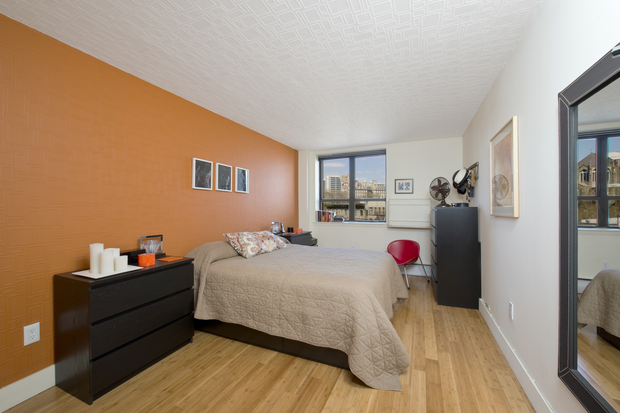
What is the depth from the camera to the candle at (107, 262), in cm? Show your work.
Edge pixels: (107, 249), (107, 275)
True size parallel to the image plane ≈ 18.4 cm
Size in pixels = 275 − 249 = 26 px
Focal length ≈ 240 px
Depth = focal length × true size / size in pixels = 240 × 18.4 / 26 = 169.8 cm
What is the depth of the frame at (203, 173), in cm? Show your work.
Edge pixels: (202, 159), (201, 189)
True size parallel to the image plane ≈ 36.2 cm
Size in pixels = √((202 − 201)² + (189 − 159)²) = 30 px
Depth = focal length × true size / size in pixels = 240 × 36.2 / 30 = 289.6 cm
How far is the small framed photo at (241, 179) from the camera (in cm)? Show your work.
Edge pixels: (241, 167), (241, 192)
True size parallel to the image plane ≈ 35.7 cm
Size in pixels = 192 − 167 = 25 px
Depth = focal length × true size / size in pixels = 240 × 35.7 / 25 = 342.7 cm
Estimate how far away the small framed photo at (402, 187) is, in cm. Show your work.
Edge pixels: (394, 186), (413, 186)
True size parallel to the image plane ≈ 34.3 cm
Size in pixels = 413 − 394 = 19 px
Depth = focal length × true size / size in pixels = 240 × 34.3 / 19 = 433.3 cm
